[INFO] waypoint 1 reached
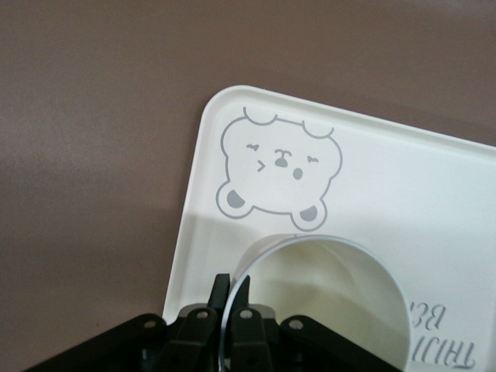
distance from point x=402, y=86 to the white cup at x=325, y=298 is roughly 199 mm
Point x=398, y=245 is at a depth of 264 mm.
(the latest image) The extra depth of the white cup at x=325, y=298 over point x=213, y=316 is 71 mm.
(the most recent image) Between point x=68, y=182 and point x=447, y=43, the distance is 347 mm.
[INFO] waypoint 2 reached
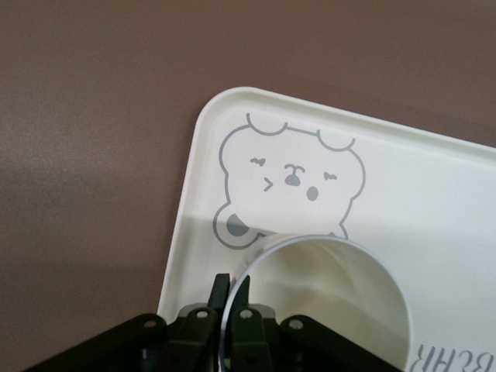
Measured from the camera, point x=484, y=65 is 233 mm away.
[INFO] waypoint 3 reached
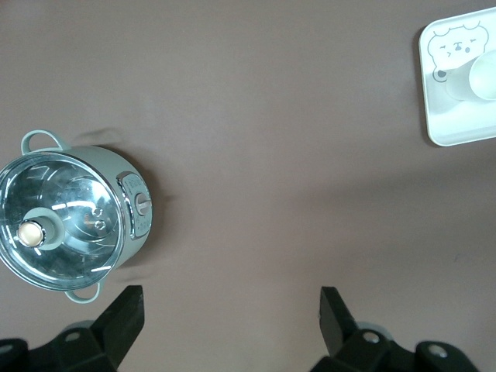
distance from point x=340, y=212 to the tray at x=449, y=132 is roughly 252 mm
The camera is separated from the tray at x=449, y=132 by 557 mm.
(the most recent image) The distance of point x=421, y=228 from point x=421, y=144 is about 166 mm.
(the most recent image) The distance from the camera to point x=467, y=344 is 630 mm.
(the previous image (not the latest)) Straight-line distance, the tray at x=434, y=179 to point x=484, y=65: 101 mm.
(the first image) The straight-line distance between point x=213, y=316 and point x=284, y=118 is 175 mm.
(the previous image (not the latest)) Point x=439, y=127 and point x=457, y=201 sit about 57 mm from each other.
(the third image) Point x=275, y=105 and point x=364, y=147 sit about 189 mm from each other.
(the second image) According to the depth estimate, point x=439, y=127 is 225 mm from the camera.
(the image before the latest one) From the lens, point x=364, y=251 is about 143 mm away.
